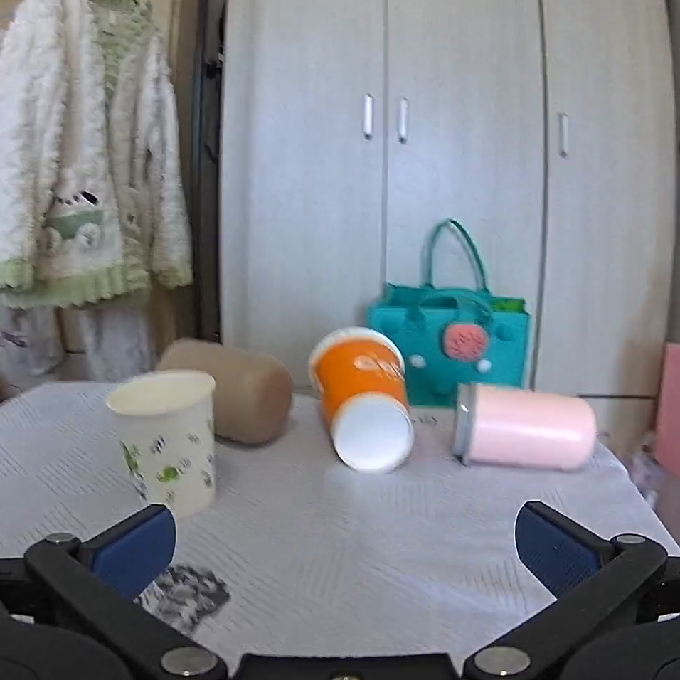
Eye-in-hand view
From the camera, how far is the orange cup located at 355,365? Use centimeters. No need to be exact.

Around 43 cm.

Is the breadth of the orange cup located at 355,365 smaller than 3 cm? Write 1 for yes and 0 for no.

0

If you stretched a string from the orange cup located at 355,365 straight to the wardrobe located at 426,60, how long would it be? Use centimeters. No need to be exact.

Around 88 cm.

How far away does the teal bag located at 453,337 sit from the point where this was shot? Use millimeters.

Around 914 mm.

